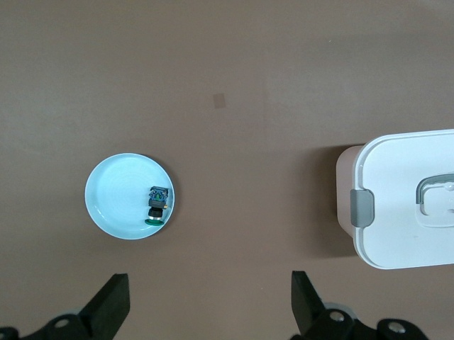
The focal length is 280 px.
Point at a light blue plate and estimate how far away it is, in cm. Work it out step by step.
Location: (120, 182)
Opposite edges: (85, 196), (174, 196)
Size in the image = 174 − 85 = 89 px
Actual size ≈ 18.4 cm
Distance from the camera = focal length × actual size / size in the image = 280 × 18.4 / 89 = 57.9 cm
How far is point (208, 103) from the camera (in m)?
0.58
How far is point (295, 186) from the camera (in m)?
0.61
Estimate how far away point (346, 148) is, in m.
0.60
